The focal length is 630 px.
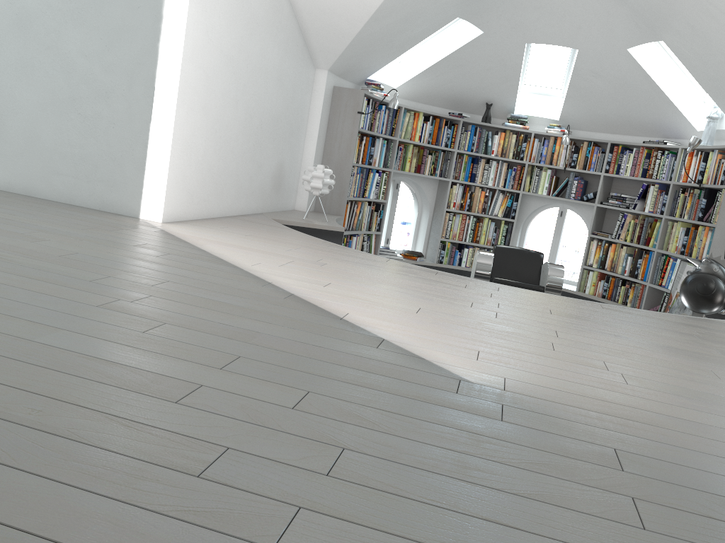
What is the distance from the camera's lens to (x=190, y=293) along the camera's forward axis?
2436 millimetres

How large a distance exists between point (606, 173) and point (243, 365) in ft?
22.3

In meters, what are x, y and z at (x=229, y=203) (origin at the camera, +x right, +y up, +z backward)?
(-1.08, 0.40, -5.08)

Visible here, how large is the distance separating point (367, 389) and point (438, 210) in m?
6.67

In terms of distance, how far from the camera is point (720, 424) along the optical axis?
1938mm

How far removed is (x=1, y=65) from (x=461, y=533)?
4.53 metres

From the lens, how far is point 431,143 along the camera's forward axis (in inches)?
311

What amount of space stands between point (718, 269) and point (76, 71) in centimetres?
468

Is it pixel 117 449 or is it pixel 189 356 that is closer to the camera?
pixel 117 449

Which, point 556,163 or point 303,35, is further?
point 556,163

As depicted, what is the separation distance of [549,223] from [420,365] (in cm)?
3048

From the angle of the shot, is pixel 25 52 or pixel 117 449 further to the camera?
pixel 25 52

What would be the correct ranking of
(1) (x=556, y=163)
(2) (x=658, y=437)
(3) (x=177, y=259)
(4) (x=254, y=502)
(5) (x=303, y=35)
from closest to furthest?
1. (4) (x=254, y=502)
2. (2) (x=658, y=437)
3. (3) (x=177, y=259)
4. (5) (x=303, y=35)
5. (1) (x=556, y=163)

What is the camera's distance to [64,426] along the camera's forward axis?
4.07 feet

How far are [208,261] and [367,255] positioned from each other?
1.37m

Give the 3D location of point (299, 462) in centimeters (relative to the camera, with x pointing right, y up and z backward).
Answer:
(-13, -42, -126)

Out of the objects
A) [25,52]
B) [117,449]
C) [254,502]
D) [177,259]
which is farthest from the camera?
[25,52]

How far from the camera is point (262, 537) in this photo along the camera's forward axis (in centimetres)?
100

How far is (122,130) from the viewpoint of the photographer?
4143 millimetres

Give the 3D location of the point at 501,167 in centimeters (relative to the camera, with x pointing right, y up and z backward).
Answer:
(181, 110, -814)

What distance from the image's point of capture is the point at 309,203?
6.69 metres

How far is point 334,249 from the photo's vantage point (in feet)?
14.0

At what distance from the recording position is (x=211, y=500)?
1.08m
